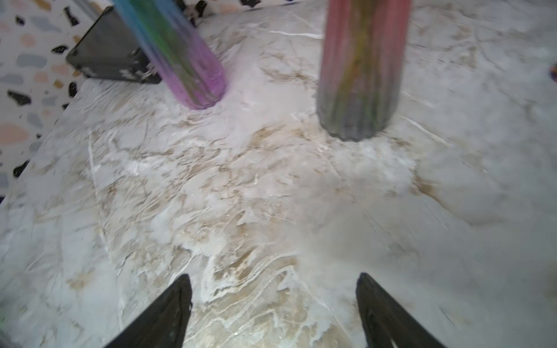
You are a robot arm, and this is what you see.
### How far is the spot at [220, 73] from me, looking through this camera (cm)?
36.3

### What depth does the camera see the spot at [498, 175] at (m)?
0.216

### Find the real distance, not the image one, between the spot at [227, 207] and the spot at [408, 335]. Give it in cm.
25.6

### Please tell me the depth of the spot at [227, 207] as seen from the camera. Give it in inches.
11.5

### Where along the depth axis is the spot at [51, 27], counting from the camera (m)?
0.552

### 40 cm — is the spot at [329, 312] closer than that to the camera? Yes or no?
Yes.

